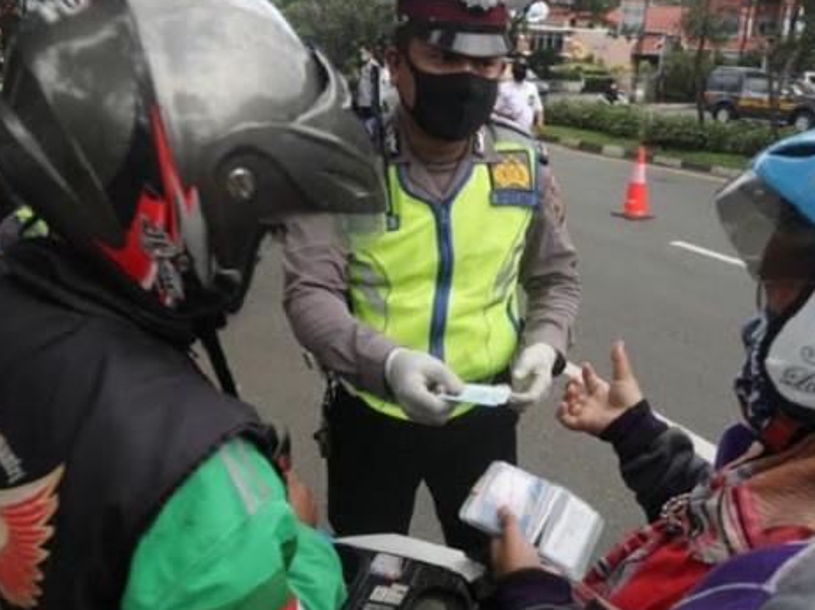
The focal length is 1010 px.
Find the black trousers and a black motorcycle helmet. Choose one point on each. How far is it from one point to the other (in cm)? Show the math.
Black trousers: at (408, 462), depth ≈ 169.5 cm
Black motorcycle helmet: at (173, 131), depth ≈ 89.7 cm
Offset in the image plane ≈ 42.8 cm
Depth offset = 169.5 - 89.7 = 79.8 cm
Total distance = √(offset in the image plane² + depth offset²) = √(42.8² + 79.8²) = 90.6 cm
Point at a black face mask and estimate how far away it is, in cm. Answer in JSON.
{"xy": [452, 103], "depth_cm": 158.7}
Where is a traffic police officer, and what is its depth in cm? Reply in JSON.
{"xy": [438, 263], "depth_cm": 157.5}
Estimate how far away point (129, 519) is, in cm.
83.9
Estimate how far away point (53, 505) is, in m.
0.864
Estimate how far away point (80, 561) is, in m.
0.857
